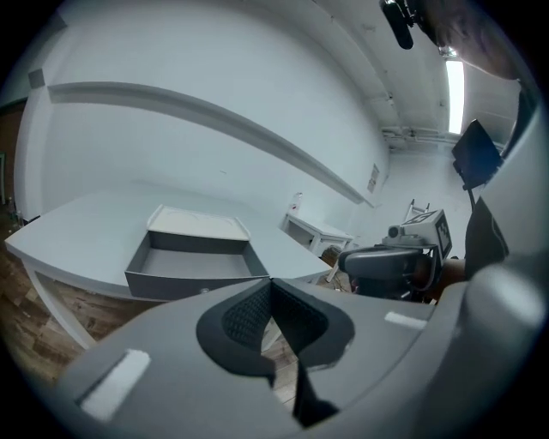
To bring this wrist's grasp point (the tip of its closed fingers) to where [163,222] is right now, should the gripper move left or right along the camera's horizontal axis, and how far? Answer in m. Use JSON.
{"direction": "left", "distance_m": 0.253}

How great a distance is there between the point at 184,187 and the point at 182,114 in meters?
0.622

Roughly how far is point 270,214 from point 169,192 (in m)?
1.017

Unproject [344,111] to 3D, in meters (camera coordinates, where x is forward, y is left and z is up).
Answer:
(1.332, -0.956, 1.447)

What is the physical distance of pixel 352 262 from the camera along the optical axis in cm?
12.8

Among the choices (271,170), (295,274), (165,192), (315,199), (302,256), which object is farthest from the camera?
(315,199)

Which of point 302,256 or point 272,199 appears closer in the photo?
point 302,256

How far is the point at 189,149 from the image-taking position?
89.1 centimetres

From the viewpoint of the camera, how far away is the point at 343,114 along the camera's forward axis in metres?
1.341

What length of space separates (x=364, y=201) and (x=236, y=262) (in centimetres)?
285.4

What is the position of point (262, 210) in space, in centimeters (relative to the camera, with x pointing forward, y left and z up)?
(141.5, 12.1, 8.6)

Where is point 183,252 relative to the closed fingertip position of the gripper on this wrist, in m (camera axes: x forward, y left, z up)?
(0.156, 0.223, -0.028)

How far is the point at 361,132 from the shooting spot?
1.617 m

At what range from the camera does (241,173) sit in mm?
1181

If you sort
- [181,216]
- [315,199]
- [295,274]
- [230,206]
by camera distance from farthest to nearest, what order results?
[315,199] > [230,206] > [295,274] > [181,216]

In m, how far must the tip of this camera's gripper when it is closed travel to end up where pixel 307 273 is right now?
0.308

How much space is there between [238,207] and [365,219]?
2900 millimetres

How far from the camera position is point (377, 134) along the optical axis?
187.5 centimetres

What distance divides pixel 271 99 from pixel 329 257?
8.016 feet

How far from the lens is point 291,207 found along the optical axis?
156.5 centimetres

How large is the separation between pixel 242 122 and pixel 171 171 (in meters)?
0.742

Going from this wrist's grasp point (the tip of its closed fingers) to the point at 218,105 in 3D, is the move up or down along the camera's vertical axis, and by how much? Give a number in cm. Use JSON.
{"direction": "up", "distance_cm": 90.8}

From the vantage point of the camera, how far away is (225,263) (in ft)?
0.971

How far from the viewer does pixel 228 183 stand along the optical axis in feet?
3.791

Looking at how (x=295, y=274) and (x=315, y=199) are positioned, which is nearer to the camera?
(x=295, y=274)

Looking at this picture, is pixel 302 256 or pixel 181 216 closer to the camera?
pixel 181 216

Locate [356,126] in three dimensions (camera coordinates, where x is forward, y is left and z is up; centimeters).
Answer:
(152.3, -125.1, 139.6)
